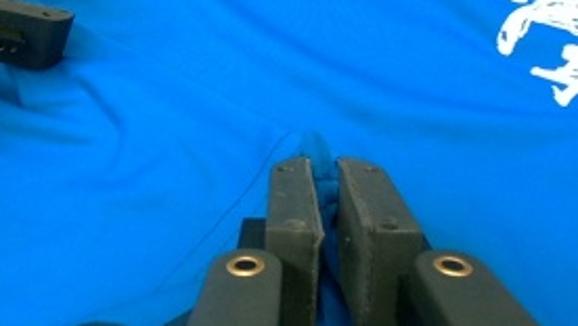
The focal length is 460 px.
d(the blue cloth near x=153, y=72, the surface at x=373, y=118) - 86 millimetres
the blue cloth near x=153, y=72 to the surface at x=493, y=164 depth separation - 35 millimetres
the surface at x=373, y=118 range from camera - 154 millimetres
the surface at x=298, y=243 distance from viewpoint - 77 millimetres
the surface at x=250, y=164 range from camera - 148 millimetres
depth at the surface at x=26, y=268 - 137 millimetres
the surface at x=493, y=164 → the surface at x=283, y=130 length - 67 millimetres
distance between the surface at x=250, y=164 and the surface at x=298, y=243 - 74 millimetres
